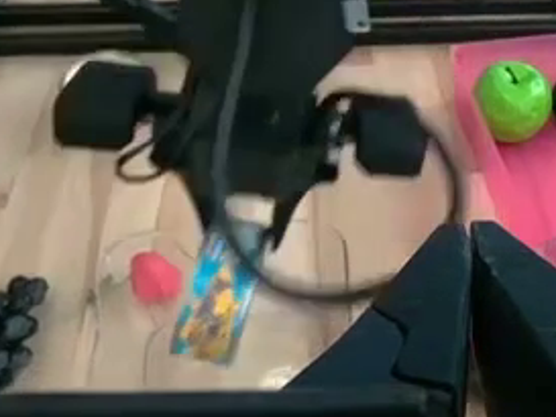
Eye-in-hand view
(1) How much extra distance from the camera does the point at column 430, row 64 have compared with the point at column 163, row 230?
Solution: Around 117 millimeters.
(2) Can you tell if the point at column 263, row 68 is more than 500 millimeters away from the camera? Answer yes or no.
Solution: No.
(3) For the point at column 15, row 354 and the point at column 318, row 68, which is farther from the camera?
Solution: The point at column 15, row 354.
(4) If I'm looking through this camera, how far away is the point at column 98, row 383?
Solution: Around 544 millimeters.
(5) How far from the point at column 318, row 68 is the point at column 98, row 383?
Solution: Around 373 millimeters.
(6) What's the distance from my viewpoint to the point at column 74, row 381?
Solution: Around 546 millimeters.
